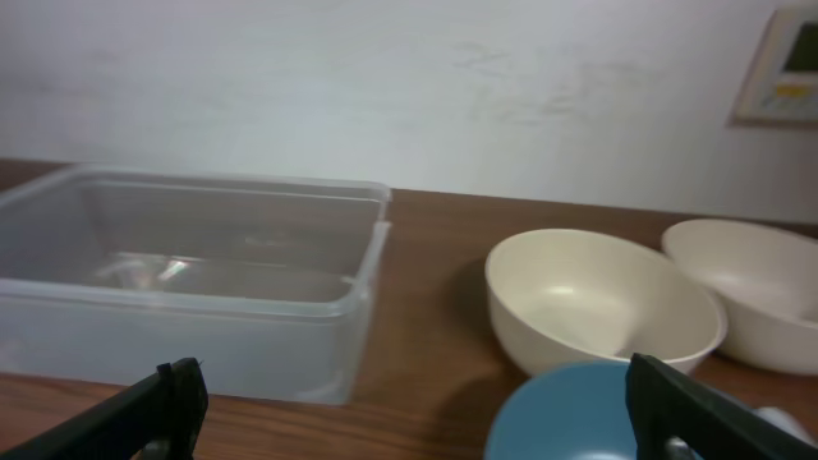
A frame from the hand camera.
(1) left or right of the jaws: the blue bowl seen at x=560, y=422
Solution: Right.
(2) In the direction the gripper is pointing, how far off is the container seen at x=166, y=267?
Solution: ~30.4 cm.
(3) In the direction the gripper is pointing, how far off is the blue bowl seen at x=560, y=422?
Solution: ~10.9 cm.
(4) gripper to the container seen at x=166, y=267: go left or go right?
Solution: Left.
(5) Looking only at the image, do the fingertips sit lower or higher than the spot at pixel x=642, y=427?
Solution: Higher.
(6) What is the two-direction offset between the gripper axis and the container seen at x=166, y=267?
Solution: Left: 25.4 cm and down: 14.7 cm.
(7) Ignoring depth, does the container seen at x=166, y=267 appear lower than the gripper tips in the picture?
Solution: No.
